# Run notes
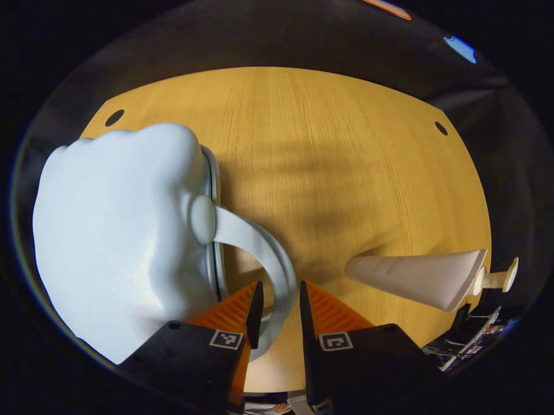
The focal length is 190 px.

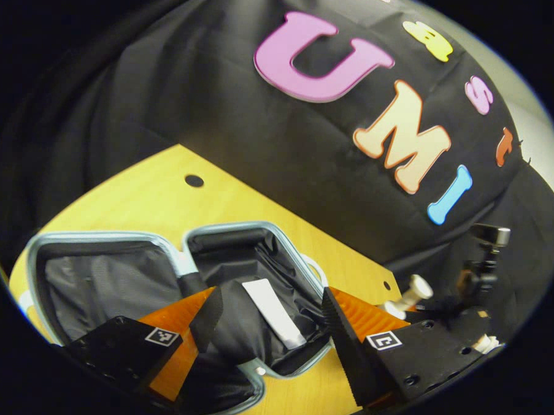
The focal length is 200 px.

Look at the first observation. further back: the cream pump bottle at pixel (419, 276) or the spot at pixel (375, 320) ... The spot at pixel (375, 320).
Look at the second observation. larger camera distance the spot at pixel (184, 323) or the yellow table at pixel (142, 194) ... The yellow table at pixel (142, 194).
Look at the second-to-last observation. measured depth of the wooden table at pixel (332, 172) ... 9 inches.
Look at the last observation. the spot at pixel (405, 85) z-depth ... 14 inches.
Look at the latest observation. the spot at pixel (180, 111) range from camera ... 19 inches.
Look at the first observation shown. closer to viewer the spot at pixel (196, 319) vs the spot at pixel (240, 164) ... The spot at pixel (196, 319).
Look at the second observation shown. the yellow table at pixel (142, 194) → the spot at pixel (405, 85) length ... 29 inches.
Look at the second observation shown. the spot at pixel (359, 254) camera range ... 29 inches.
